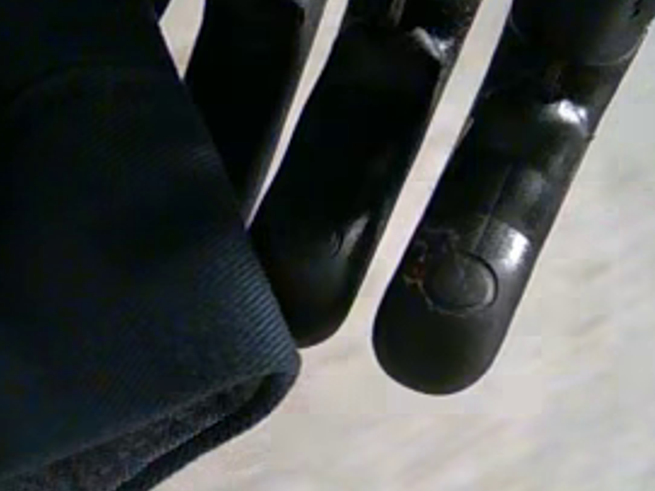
1. The spot at pixel column 201, row 484 and the spot at pixel column 300, row 455: distance?
a. 1.6 cm
b. 3.4 cm
c. 0.7 cm
d. 7.4 cm
d. 7.4 cm
2. depth from camera for the spot at pixel column 300, row 455
a. 61.8 cm
b. 116.8 cm
a. 61.8 cm
3. Find the distance between the spot at pixel column 586, row 402 and the camera.
a. 8.3 cm
b. 17.3 cm
c. 75.9 cm
d. 36.3 cm
c. 75.9 cm
4. Depth reading at the spot at pixel column 644, row 238?
a. 19.6 cm
b. 41.2 cm
c. 86.7 cm
d. 182.4 cm
c. 86.7 cm
5. From the viewpoint of this shot, is the spot at pixel column 201, row 484 under 100 cm away?
a. No
b. Yes
b. Yes
